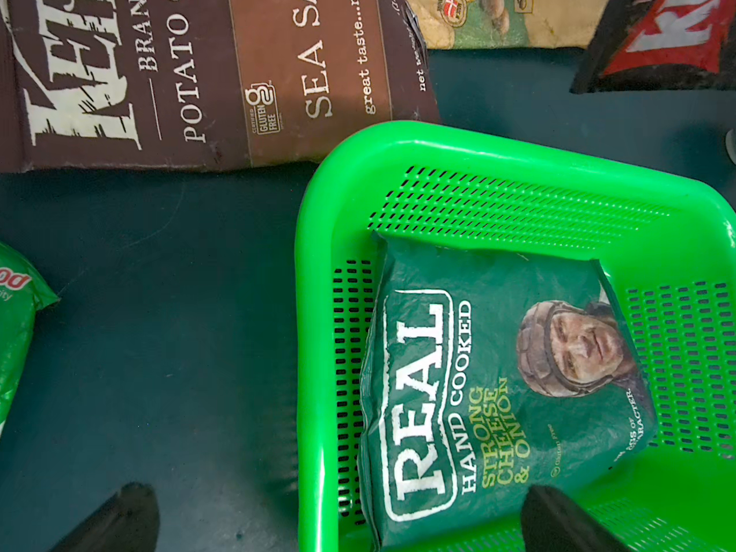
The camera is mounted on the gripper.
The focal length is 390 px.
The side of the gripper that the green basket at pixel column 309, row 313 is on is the left.
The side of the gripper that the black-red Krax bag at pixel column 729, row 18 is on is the right.
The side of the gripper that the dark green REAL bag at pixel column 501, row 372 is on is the right.
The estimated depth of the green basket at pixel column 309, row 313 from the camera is 16.8 centimetres.
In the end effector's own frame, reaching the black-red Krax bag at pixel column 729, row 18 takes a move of 23.8 centimetres right, 11.9 centimetres up and 21.9 centimetres forward.
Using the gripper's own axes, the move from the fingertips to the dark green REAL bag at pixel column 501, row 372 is 11.7 centimetres right, 8.9 centimetres down and 16.3 centimetres forward.
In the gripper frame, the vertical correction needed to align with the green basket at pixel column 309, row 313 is 0.3 centimetres up.
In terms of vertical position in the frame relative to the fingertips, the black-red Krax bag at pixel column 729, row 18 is further up.
